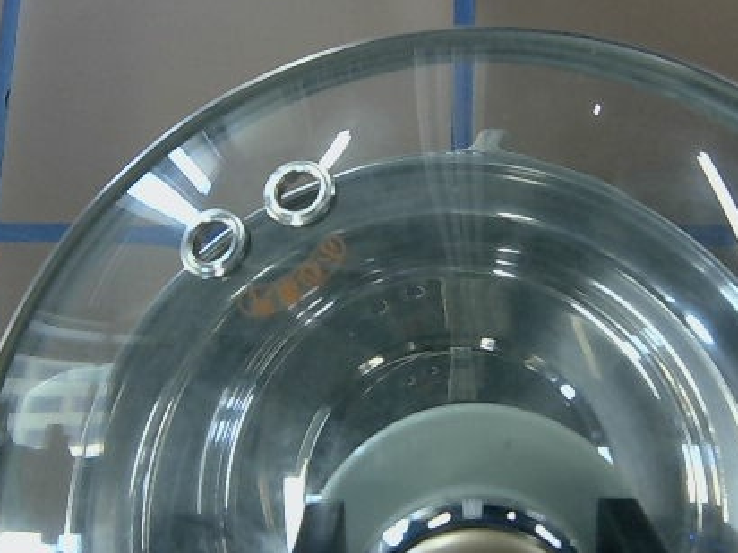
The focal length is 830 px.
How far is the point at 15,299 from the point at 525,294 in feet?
0.963

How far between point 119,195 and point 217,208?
0.082 feet

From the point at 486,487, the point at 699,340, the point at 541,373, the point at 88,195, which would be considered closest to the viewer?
the point at 486,487

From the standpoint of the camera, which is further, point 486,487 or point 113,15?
point 113,15

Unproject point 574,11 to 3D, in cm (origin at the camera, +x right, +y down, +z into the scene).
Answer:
(10.3, -13.3, 40.5)

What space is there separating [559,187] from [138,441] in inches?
5.16

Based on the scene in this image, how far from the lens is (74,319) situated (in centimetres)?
21.8

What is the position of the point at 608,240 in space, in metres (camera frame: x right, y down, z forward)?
(0.064, -0.010, 0.219)

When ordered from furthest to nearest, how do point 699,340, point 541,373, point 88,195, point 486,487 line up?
point 88,195 → point 541,373 → point 699,340 → point 486,487

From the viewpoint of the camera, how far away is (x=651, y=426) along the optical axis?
0.766ft

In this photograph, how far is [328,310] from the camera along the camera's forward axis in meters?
0.243

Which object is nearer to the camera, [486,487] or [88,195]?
[486,487]

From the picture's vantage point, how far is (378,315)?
0.247 m

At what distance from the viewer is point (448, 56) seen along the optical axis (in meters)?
0.210

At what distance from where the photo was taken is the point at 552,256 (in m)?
0.226

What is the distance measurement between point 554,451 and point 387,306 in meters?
0.099

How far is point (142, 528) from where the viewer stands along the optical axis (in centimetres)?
22.8

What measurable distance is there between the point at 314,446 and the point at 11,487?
8.4 cm

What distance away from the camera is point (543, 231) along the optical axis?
0.222 metres

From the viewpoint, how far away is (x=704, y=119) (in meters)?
0.198

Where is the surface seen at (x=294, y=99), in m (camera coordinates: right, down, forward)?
(-0.019, -0.046, 0.216)

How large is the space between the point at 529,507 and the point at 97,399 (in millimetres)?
128

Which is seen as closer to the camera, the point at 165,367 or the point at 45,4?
the point at 165,367
